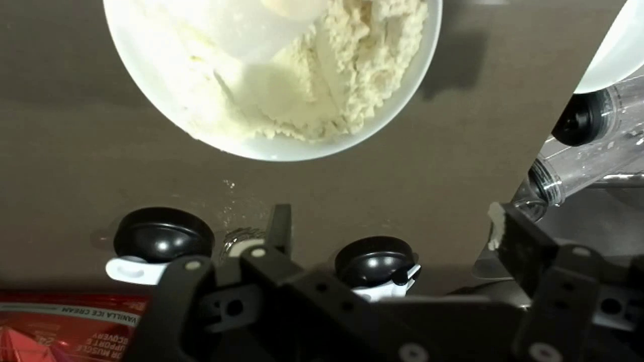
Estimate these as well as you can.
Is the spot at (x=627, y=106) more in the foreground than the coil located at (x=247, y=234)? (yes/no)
No.
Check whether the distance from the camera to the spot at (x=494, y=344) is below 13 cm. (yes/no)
Yes.
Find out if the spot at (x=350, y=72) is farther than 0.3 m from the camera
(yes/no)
No.
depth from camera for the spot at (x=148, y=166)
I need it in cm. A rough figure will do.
It's 32 cm away.
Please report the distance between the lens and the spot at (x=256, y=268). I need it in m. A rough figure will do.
Close to 0.11 m.
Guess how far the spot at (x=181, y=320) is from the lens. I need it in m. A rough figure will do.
Estimated at 0.09 m.
